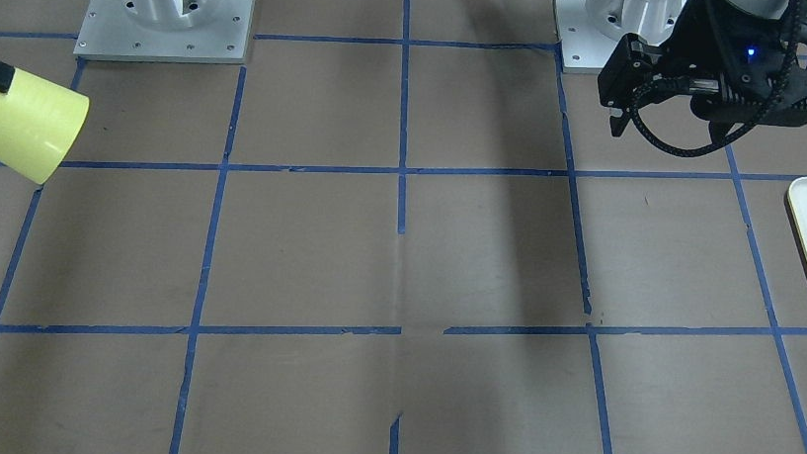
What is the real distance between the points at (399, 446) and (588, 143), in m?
0.507
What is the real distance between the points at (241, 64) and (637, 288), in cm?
67.1
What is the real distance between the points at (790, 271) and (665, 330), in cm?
20.2
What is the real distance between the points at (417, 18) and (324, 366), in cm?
59.1
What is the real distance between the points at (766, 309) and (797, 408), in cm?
12.9
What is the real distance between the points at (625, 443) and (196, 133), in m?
0.714
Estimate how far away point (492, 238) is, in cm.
92.0
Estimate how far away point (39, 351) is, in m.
0.820
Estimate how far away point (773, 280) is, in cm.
90.8
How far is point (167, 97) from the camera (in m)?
1.014
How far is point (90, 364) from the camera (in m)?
0.815
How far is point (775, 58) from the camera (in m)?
0.440
